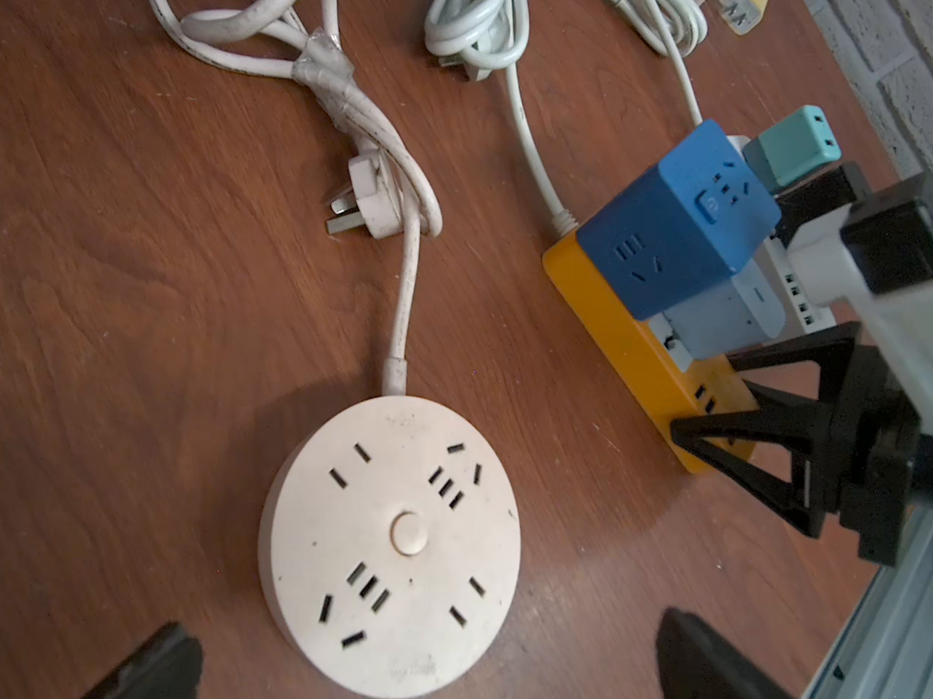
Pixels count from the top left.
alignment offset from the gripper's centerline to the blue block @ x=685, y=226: 113 millimeters to the right and 36 millimeters up
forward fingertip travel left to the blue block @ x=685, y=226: 160 millimeters
